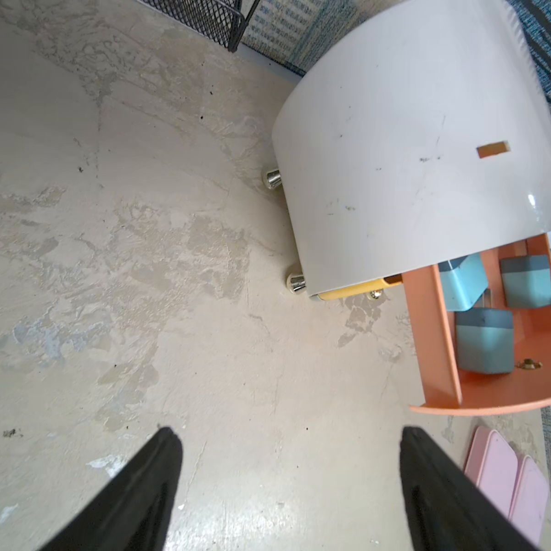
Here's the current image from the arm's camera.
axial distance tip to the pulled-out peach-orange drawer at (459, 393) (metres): 0.082
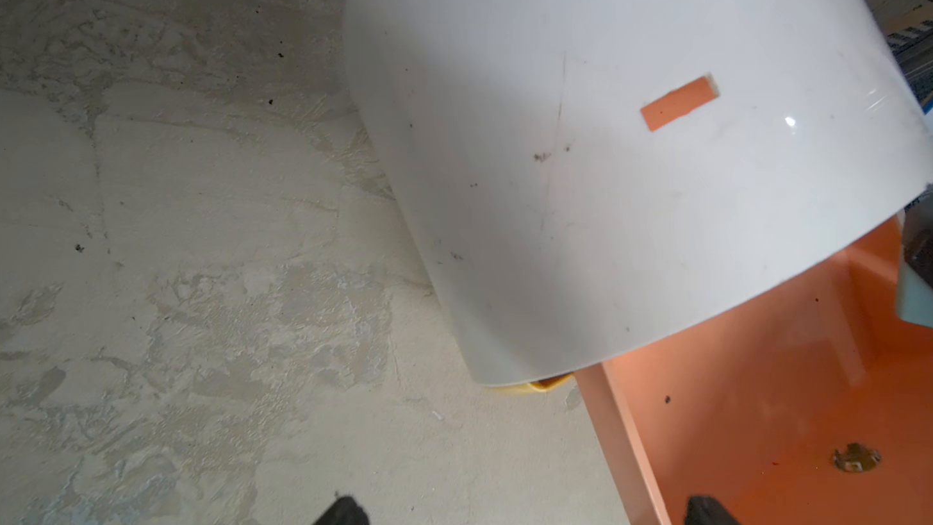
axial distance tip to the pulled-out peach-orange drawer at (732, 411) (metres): 0.084
